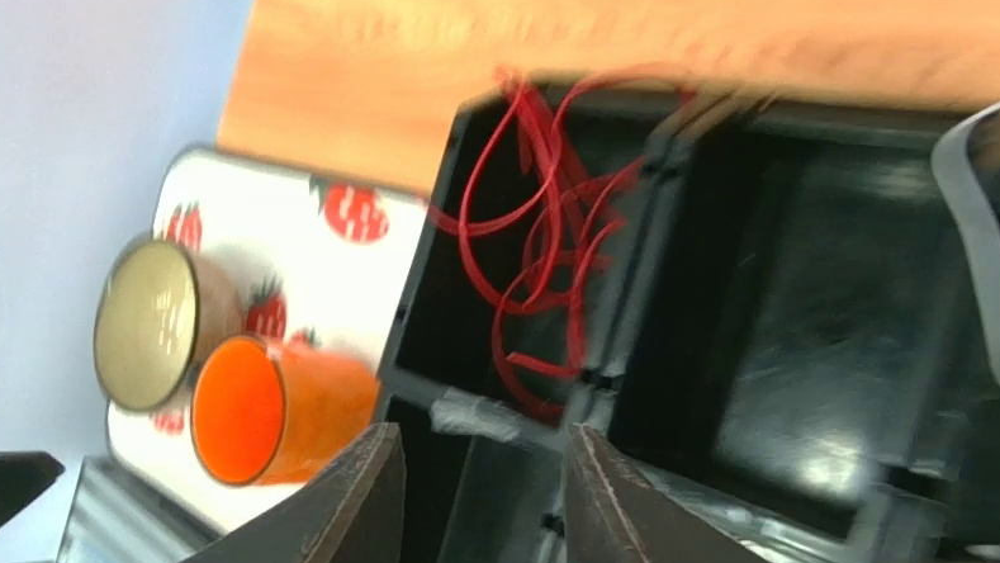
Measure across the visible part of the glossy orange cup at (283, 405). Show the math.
Actual size ~ 8.1 cm
Endpoints: (270, 483), (294, 343)
Size in pixels = sqrt((294 - 270)**2 + (483 - 343)**2) = 142 px
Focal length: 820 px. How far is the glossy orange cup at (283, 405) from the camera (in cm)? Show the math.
Distance = focal length * actual size / size in pixels = 820 * 8.1 / 142 = 46.8 cm
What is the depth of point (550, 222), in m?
0.45
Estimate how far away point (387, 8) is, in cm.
56.1
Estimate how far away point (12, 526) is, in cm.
71.0
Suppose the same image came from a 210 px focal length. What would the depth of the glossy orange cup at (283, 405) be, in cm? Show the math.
Distance = focal length * actual size / size in pixels = 210 * 8.1 / 142 = 12.0 cm
